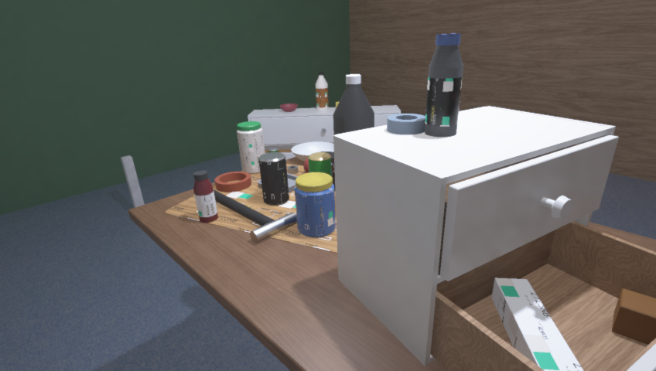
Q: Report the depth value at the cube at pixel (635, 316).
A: The depth is 45.4 centimeters.
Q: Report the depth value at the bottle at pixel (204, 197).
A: The depth is 80.4 centimeters.
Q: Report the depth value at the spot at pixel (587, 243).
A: The depth is 55.6 centimeters.
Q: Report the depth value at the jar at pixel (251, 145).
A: The depth is 107.4 centimeters.
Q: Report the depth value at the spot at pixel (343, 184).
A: The depth is 52.8 centimeters.
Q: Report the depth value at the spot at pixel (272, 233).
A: The depth is 75.3 centimeters.
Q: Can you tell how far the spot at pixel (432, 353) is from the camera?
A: It's 45.7 centimeters away.
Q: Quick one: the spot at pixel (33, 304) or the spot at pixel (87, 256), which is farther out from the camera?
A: That's the spot at pixel (87, 256).
